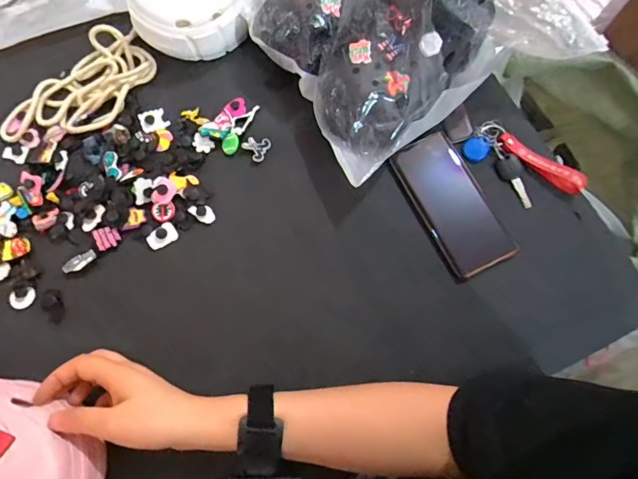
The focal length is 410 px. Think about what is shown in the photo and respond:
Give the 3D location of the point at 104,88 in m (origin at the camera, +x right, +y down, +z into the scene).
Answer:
(-0.255, -0.179, 0.485)

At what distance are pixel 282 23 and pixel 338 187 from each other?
7.27 inches

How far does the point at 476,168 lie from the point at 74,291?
0.454m

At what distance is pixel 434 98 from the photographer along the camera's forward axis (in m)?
0.440

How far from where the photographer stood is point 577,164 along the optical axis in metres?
0.883

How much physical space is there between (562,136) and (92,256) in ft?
2.901

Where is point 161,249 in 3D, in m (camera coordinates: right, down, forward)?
(-0.169, 0.010, 0.436)

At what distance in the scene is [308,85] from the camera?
1.477 ft

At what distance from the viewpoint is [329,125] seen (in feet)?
1.434

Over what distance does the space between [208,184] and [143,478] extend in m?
0.290

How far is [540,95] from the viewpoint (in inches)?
31.46

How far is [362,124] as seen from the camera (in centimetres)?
41.8

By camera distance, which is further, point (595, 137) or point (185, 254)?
point (595, 137)

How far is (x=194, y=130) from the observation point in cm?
46.7

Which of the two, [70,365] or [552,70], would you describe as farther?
[552,70]

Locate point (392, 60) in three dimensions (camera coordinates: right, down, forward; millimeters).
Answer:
(75, -183, 417)

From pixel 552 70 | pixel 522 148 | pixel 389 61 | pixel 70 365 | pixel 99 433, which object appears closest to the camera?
pixel 99 433

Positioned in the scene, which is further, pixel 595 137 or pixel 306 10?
pixel 595 137

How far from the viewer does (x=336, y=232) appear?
1.480 feet

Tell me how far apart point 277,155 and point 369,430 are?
0.299 m

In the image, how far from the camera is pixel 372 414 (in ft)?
1.101

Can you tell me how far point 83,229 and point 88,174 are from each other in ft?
0.209

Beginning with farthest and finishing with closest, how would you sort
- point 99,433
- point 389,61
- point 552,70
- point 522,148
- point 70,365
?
point 552,70, point 522,148, point 389,61, point 70,365, point 99,433
